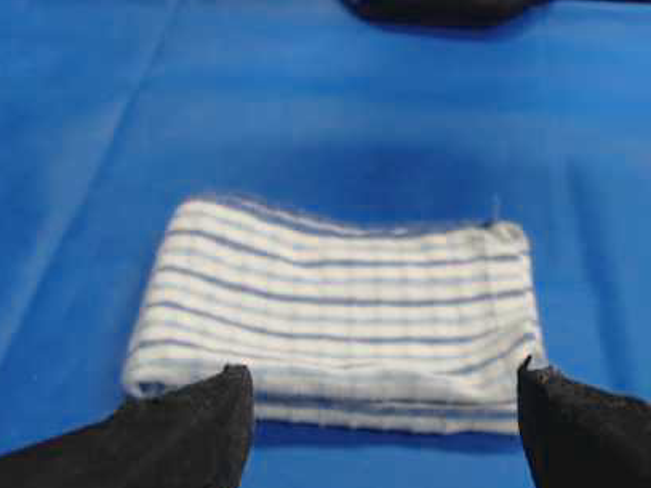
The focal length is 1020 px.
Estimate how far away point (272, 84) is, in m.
0.674
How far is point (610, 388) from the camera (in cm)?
47.0
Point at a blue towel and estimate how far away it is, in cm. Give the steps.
Position in the image: (339, 317)
Edge pixels: (142, 300), (539, 334)
Size in the image = sqrt((539 - 142)^2 + (334 - 300)^2) = 398 px
True size ≈ 18.1 cm
Distance from the camera = focal length * true size / size in the image = 1020 * 18.1 / 398 = 46.4 cm
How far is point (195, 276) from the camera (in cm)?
48.8
